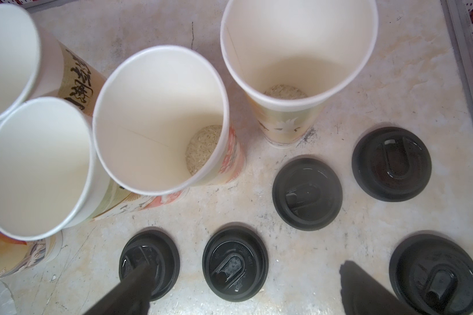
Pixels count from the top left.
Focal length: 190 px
the black round plastic lid @ (235, 254) physical width (mm):
86
camera range to the black round plastic lid @ (235, 254) (mm):
251
